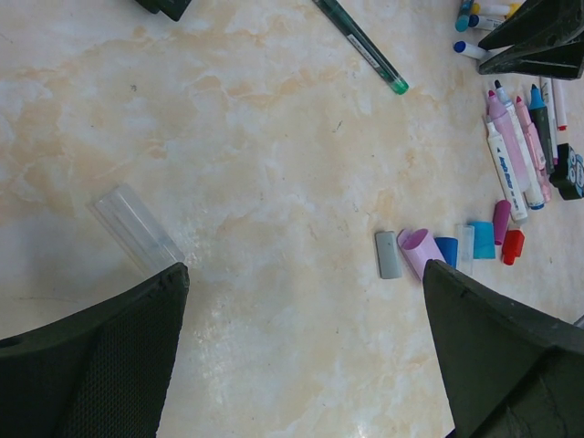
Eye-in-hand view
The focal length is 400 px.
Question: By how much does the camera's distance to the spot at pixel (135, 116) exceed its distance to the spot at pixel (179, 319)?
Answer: around 34 mm

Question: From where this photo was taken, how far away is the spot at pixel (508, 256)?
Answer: around 354 mm

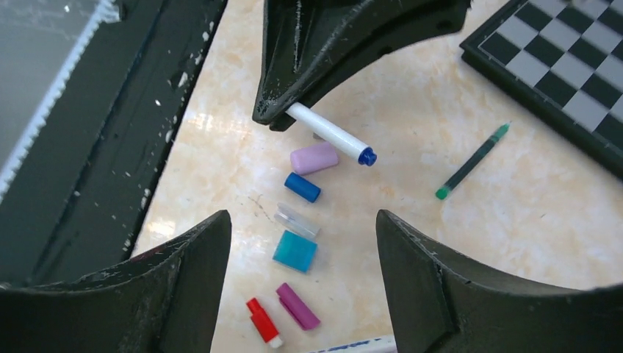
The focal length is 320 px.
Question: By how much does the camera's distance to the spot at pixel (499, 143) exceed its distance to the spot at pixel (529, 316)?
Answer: around 279 mm

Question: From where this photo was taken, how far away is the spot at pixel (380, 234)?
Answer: around 138 mm

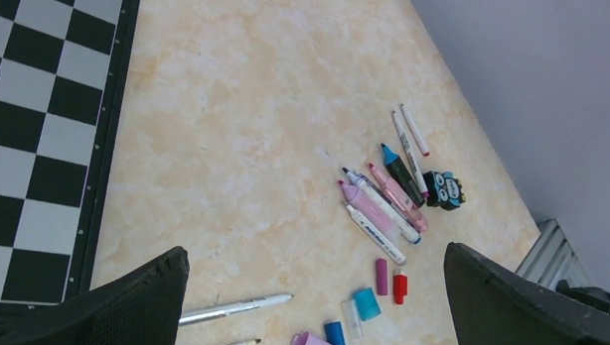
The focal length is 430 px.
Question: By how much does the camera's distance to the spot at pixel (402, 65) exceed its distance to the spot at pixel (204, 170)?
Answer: around 270 mm

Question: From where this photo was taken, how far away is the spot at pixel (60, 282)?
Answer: around 300 mm

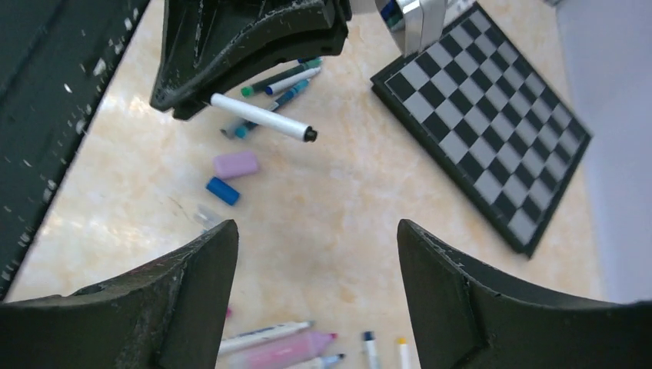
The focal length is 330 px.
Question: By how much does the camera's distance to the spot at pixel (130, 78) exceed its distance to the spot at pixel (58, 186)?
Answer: around 52 mm

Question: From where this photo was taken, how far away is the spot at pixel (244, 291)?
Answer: around 309 mm

